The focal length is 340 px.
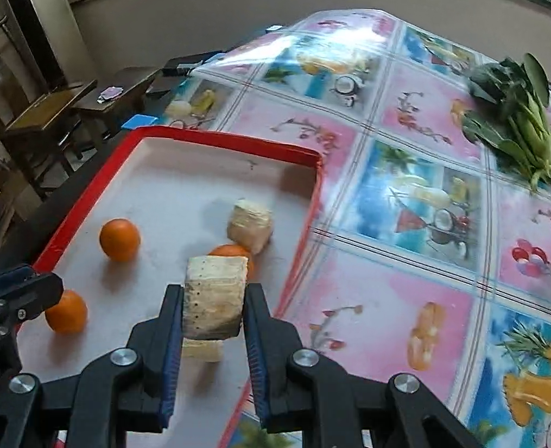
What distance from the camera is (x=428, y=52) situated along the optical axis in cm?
39.4

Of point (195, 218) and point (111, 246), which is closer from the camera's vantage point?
point (111, 246)

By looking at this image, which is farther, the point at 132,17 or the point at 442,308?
the point at 132,17

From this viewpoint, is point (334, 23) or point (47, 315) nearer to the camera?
point (47, 315)

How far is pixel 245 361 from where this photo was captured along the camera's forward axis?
20.1 centimetres

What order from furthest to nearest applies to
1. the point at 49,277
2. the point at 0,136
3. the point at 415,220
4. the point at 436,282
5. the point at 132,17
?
1. the point at 132,17
2. the point at 0,136
3. the point at 415,220
4. the point at 436,282
5. the point at 49,277

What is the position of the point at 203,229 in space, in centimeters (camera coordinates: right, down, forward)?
(-5.8, 0.4, 26.5)

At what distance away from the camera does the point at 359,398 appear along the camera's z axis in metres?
0.07

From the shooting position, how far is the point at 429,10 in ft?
2.90

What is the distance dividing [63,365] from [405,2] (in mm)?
1270

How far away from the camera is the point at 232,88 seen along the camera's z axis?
35.2 cm

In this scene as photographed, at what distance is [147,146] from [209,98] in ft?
0.29

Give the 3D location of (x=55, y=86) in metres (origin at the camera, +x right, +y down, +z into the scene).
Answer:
(-1.105, -0.715, 1.336)

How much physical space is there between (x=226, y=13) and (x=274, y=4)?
0.22 m

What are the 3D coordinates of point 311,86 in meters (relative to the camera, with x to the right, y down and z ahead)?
(0.045, -0.151, 0.350)

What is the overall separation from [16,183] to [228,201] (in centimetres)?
178.0

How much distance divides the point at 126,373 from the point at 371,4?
1.25 meters

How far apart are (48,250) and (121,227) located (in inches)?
2.84

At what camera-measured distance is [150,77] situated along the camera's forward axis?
114.7cm

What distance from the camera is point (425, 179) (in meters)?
0.30

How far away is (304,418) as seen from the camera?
69 millimetres

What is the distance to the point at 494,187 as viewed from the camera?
0.927ft

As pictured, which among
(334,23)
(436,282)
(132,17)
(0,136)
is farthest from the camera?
(132,17)
